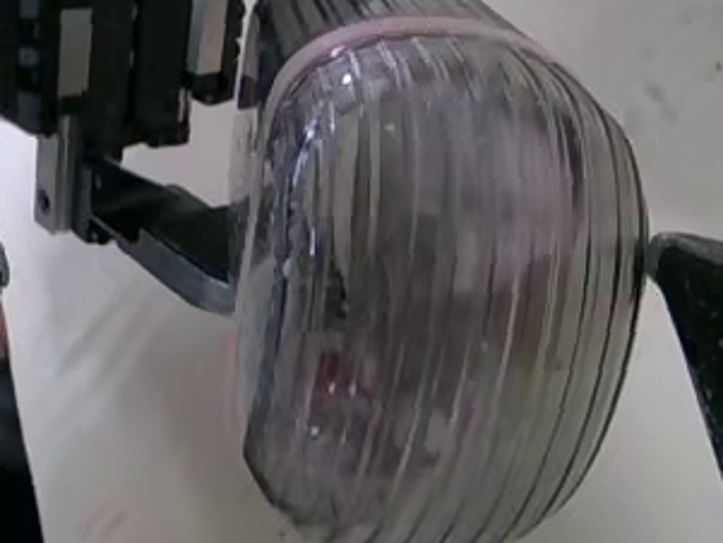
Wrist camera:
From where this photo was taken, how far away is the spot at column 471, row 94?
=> 10.1 centimeters
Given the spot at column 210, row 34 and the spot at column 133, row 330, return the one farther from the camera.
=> The spot at column 133, row 330
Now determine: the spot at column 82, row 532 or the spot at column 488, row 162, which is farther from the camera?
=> The spot at column 82, row 532
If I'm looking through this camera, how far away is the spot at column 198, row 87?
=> 22.1 centimeters
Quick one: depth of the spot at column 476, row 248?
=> 9.9 centimeters
